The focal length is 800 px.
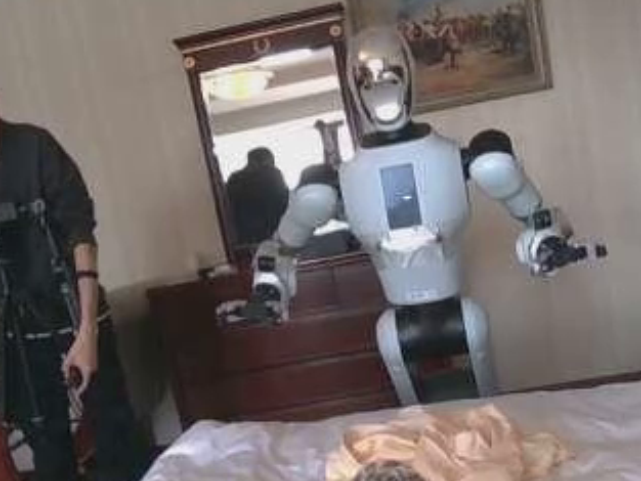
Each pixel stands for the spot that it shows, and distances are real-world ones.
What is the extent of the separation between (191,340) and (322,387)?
574mm

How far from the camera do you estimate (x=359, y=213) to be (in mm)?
1857

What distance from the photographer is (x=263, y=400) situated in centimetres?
331.1

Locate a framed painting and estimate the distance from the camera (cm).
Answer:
(447,27), 353.4 cm

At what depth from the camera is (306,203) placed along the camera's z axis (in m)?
1.905

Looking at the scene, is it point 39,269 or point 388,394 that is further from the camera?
point 388,394

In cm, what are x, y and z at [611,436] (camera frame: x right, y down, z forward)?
(51.0, 34.3, 134.3)

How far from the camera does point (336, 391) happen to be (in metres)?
3.265

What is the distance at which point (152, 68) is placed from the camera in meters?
3.780

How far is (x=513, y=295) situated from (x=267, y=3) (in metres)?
1.684

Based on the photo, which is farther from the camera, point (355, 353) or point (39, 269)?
point (355, 353)

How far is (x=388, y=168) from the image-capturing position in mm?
1807

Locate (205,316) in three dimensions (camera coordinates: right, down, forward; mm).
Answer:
(-463, 317, 3328)

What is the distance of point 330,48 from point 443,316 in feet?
6.445

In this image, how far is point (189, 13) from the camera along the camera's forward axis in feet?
12.255

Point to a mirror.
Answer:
(257, 129)

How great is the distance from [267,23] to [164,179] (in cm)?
83.6

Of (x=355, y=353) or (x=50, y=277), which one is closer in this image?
(x=50, y=277)

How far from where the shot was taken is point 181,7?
3738 mm
